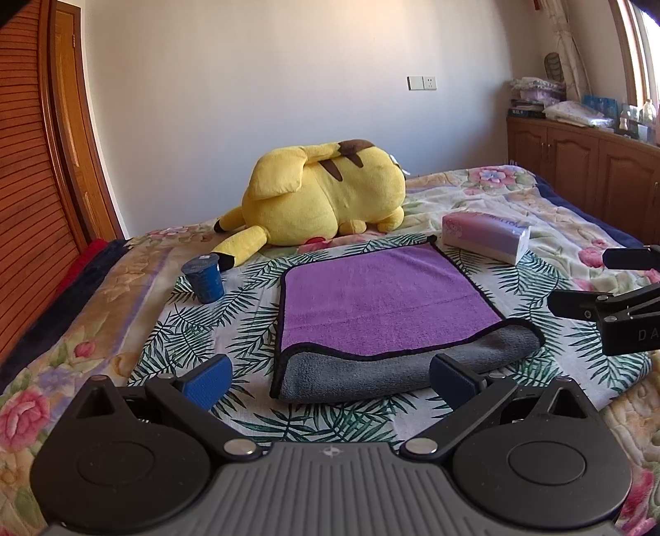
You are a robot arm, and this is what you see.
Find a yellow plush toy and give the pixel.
x=326, y=193

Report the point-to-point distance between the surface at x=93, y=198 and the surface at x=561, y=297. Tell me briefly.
About 194.1 centimeters, straight-line.

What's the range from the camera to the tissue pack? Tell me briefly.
Looks like 47.9 centimeters.

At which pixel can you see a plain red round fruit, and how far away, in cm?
I'd need a view that shows the plain red round fruit, and this one doesn't.

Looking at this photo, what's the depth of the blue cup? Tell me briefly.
Depth: 46.6 centimeters.

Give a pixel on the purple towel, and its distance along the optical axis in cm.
x=383, y=301, 42.3 centimeters

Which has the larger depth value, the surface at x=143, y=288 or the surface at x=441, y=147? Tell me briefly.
the surface at x=441, y=147

